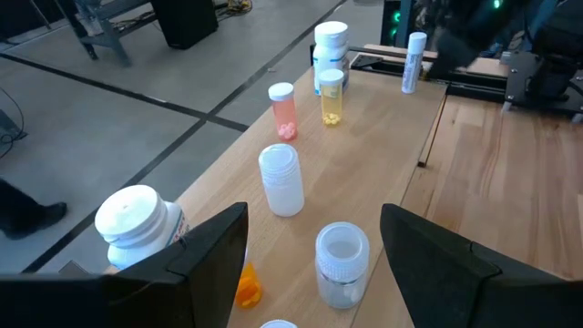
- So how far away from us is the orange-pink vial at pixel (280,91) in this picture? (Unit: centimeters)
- approximately 30.6 cm
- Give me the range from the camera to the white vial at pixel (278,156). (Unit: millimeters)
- approximately 234 mm
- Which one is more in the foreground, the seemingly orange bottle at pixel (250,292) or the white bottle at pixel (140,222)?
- the white bottle
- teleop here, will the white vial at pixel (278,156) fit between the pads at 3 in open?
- yes
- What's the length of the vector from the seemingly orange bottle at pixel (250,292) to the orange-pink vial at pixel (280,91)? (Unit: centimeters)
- approximately 19.4 cm
